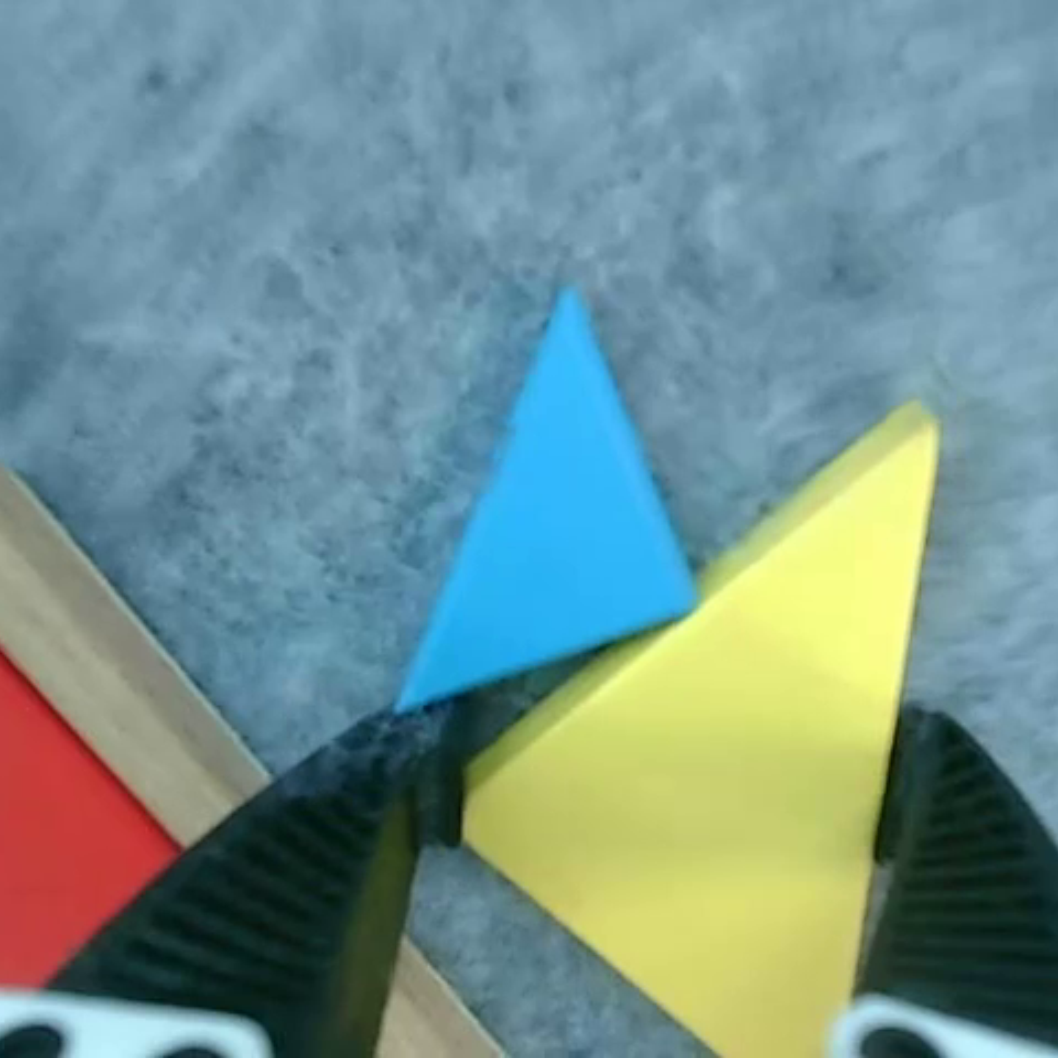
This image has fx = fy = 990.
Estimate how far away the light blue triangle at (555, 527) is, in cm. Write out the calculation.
Actual size ≈ 2.3 cm
Endpoints: (481, 497), (692, 582)
Size in the image = sqrt((692 - 481)^2 + (582 - 497)^2) = 227 px
Depth = focal length * actual size / size in the image = 990 * 2.3 / 227 = 10.0 cm
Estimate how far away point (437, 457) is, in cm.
10.5
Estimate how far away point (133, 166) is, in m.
0.10
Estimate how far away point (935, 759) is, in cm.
10.4
